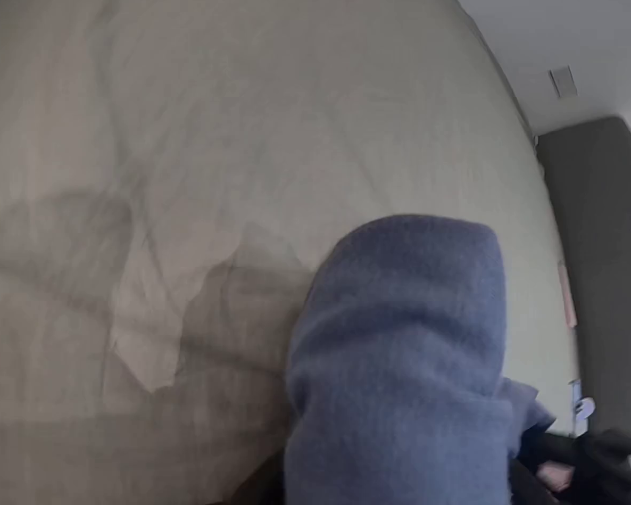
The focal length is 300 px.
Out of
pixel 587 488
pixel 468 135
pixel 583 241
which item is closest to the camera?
pixel 587 488

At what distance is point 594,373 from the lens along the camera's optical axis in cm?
64.5

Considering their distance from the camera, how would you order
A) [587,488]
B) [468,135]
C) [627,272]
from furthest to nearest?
[627,272]
[468,135]
[587,488]

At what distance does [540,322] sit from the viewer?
339mm

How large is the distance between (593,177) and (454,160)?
1.258 meters

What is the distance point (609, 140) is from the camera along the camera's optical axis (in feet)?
2.818

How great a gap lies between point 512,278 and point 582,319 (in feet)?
2.947

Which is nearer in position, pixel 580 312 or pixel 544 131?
pixel 580 312

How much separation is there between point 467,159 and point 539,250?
13.42 inches

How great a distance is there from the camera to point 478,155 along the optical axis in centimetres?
27.2

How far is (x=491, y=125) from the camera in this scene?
37.3 cm

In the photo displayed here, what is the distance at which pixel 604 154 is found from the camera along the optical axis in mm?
867

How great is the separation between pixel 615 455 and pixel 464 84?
417 mm

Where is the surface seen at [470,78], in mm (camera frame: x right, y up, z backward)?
(208, 271, -366)

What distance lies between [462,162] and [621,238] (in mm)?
1104

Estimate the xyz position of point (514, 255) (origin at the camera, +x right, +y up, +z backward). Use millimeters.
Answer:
(222, 4, -290)

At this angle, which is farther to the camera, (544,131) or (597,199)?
(544,131)

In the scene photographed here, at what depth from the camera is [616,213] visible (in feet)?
2.491

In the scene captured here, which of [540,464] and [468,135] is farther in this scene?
[468,135]

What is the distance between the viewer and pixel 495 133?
1.248 feet

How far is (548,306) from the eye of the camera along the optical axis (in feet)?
1.359

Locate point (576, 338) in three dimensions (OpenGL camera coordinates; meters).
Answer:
(0.897, -0.276, -0.742)

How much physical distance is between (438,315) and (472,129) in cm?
29.7
